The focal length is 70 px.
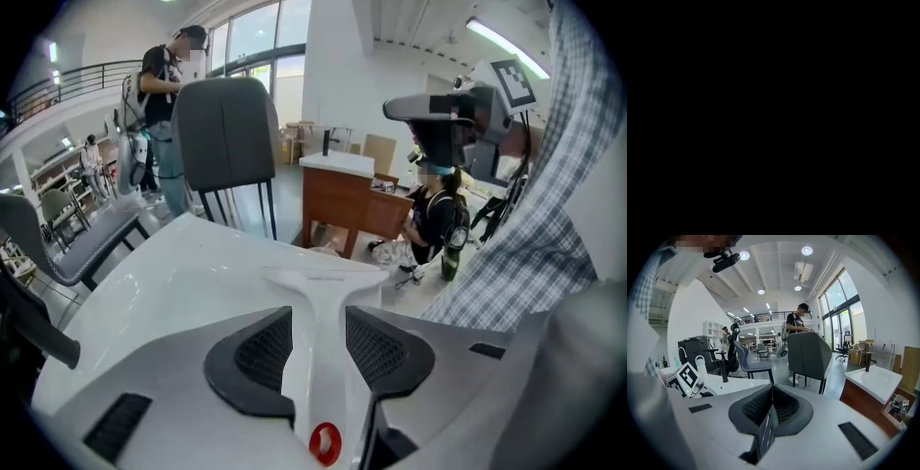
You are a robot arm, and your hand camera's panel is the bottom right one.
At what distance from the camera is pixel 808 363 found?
563 millimetres

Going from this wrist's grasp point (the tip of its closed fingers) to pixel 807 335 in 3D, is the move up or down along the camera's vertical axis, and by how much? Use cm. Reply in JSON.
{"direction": "up", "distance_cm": 17.1}

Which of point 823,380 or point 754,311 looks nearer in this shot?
point 823,380

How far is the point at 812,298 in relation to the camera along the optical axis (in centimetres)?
488.6

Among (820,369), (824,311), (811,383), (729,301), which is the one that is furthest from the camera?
(729,301)

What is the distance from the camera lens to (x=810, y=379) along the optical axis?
105.5cm

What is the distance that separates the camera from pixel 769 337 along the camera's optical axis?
6.38 m

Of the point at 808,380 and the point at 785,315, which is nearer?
the point at 808,380

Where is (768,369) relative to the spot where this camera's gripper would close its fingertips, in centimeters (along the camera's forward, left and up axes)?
(80.6, 6.1, -20.1)

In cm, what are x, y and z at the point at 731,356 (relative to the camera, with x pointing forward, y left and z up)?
(118.6, 80.7, -11.3)

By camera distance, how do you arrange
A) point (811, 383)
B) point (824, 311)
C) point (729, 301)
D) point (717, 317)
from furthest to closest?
point (729, 301)
point (824, 311)
point (717, 317)
point (811, 383)

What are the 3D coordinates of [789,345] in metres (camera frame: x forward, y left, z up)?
(0.674, -0.159, 0.050)

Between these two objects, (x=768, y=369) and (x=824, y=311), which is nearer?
(x=768, y=369)

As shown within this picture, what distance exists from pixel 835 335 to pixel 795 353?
4.63 metres

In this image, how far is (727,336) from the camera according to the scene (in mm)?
1432

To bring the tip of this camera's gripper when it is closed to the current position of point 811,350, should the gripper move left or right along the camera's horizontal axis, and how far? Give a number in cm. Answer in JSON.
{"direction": "right", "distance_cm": 30.9}

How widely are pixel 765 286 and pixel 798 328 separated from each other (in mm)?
6478

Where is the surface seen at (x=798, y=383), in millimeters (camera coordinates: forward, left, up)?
(1149, -442, -601)

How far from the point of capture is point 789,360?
0.73m

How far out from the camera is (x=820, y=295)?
4.01 meters

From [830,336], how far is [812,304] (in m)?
3.51

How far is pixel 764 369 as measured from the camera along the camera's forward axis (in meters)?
0.90

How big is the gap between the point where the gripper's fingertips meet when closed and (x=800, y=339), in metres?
0.53

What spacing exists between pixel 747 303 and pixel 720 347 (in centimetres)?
516.4

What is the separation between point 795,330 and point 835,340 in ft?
13.76

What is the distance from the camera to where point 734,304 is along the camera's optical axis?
220.19 inches

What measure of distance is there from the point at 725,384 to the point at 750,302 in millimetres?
7451
